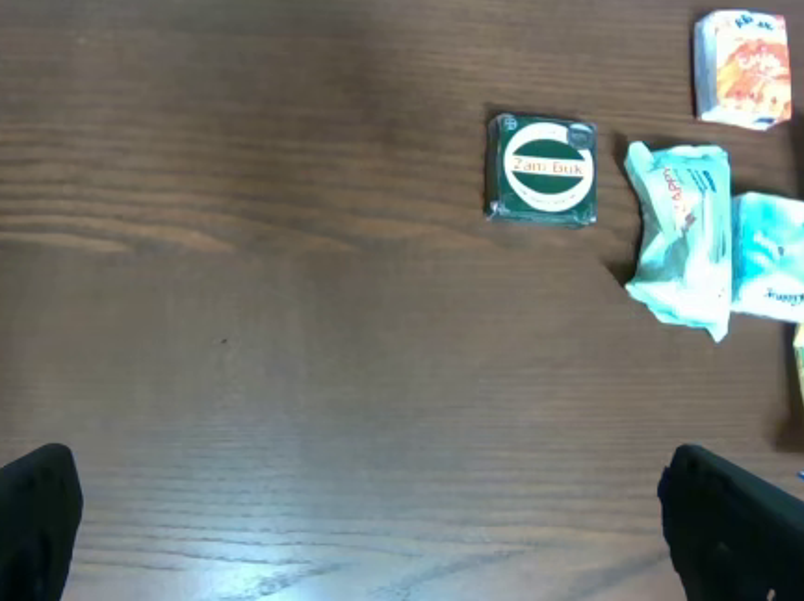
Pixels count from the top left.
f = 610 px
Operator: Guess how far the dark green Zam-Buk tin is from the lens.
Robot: Approx. 36.4 centimetres.
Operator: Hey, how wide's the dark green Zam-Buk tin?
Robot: Approx. 6.4 centimetres.
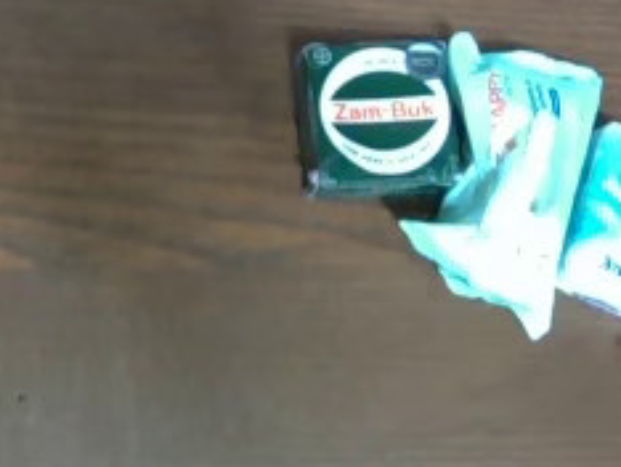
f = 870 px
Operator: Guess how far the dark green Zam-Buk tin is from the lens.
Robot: Approx. 36.1 centimetres.
